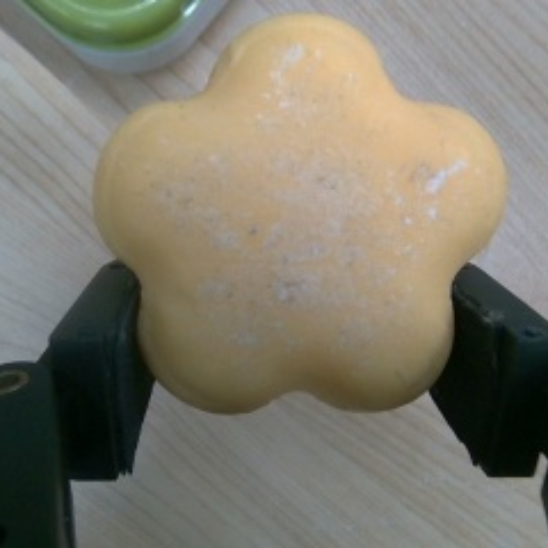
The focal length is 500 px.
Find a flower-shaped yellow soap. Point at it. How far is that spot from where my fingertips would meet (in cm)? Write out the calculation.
Where the fingertips would meet: pixel (296, 302), depth ≈ 11.2 cm
Flower-shaped yellow soap: pixel (300, 192), depth ≈ 6.9 cm
Ahead = object depth - fingertip depth = 6.9 - 11.2 = -4.3 cm
Right of the fingertips ≈ -0.3 cm
Down from the fingertips ≈ -1.8 cm
Straight-line distance = √(ahead² + right² + down²) = √((-4.3)² + (-0.3)² + (-1.8)²) = 4.7 cm
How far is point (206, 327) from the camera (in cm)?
7.3
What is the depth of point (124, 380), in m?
0.07
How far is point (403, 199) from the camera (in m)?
0.07
